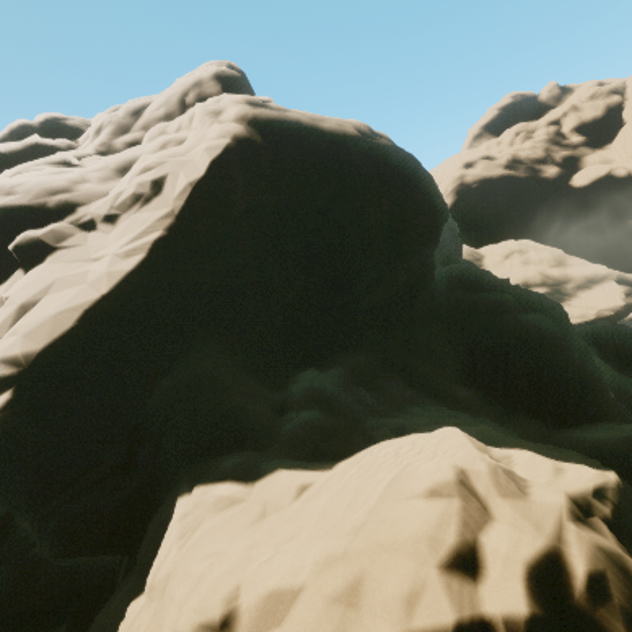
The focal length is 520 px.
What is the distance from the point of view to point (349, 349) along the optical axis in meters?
18.8

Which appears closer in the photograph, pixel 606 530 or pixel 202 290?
pixel 606 530

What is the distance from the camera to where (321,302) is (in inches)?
775

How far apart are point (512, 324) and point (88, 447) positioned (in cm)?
1591

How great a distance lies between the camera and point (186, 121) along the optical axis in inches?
1018

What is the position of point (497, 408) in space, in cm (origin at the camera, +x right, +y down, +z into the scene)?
(679, 338, 1869)

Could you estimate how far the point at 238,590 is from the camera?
8.21 meters

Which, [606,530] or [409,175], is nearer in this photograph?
[606,530]

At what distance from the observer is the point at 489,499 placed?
332 inches

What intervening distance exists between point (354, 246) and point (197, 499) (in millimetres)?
11792

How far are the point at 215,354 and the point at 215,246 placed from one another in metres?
4.65

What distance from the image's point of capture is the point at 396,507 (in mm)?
8552

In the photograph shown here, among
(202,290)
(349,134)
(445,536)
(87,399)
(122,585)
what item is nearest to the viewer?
(445,536)

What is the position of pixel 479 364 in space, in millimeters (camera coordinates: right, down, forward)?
(6826, 1946, 20818)

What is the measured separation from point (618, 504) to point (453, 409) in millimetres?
8075

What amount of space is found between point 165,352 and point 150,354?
1.25 feet

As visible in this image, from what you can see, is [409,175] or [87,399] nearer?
[87,399]

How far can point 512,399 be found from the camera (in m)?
19.2

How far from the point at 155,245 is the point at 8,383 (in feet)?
18.4

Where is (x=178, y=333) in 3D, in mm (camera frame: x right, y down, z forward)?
(-3875, 440, 16118)

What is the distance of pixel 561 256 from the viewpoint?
7414 centimetres

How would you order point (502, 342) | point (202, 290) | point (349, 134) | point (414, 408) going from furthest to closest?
point (349, 134)
point (502, 342)
point (202, 290)
point (414, 408)

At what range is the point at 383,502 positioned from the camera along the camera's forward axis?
29.1 ft
